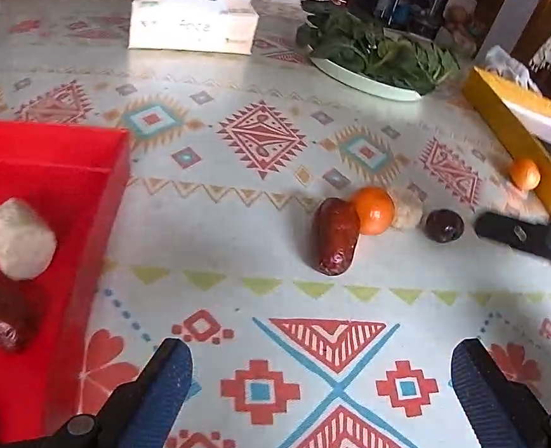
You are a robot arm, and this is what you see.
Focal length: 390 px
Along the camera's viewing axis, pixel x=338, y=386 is 182 millimeters out.
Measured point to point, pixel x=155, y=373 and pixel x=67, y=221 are 158 millimeters apart.
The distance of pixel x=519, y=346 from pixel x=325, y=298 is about 142 millimeters.
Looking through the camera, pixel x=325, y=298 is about 219 millimeters away.
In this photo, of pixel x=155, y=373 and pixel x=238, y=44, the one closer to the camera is pixel x=155, y=373.
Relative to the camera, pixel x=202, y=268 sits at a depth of 216 millimeters.
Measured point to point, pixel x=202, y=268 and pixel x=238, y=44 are 293 millimeters apart.
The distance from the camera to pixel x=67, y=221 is 212 millimeters.
